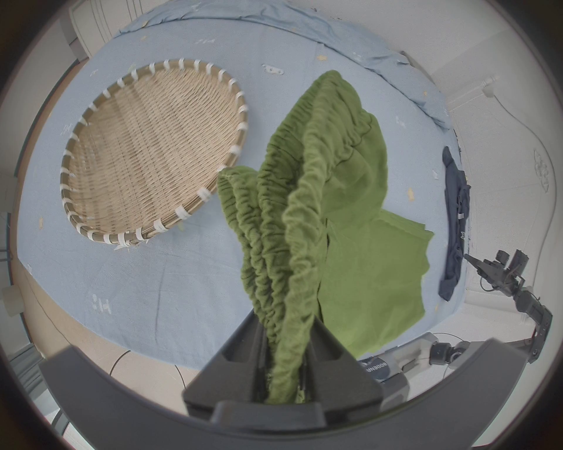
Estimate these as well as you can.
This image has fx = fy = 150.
**Determine whether the point at <232, 258> is positioned farther from the camera than the point at <412, 175>. Yes or no?**
no

**Determine whether the point at <187, 175> is positioned farther from the camera than the point at <245, 151>. Yes or no?**
no

**What's the depth of the point at <144, 264> in this frame? Measure in cm. Leave out the unit.**
17.8

**Distance of the point at <196, 278> from the lens? Measure in cm. Leave out the unit.**
19.8

**How far does the point at <192, 282> lie from the point of view of this shot? Measure in cm. Leave out the unit.**
19.7

